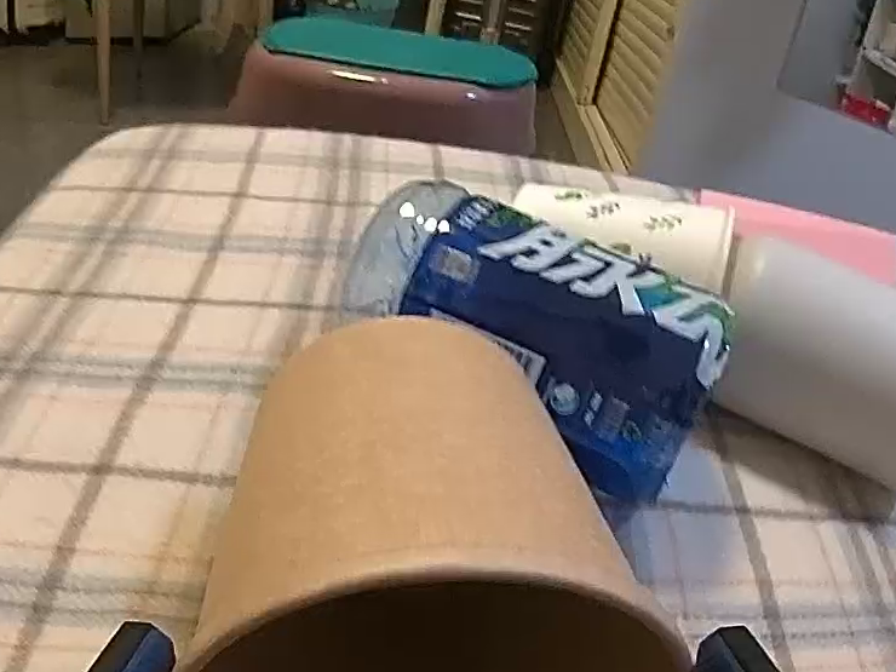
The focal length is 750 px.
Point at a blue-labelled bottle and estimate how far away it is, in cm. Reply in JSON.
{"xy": [626, 350], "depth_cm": 19.3}
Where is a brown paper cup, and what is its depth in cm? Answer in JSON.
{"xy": [431, 655], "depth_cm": 15.7}
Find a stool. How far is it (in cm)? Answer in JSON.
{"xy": [316, 70], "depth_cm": 68.9}
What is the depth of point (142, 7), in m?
1.814
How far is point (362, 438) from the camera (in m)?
0.119
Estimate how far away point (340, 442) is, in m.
0.120
